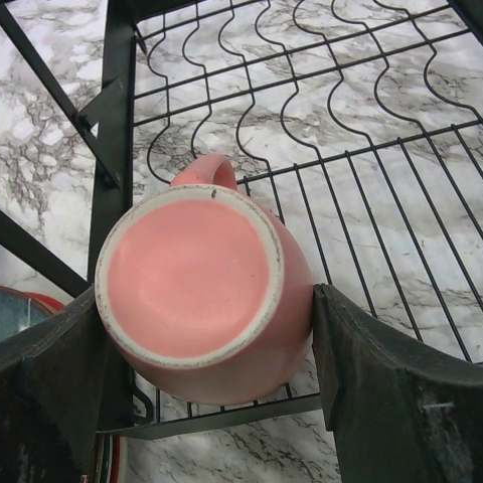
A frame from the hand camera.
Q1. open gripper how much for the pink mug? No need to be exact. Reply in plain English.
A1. Around 6 cm across.

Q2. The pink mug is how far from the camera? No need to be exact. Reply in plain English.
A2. Close to 11 cm.

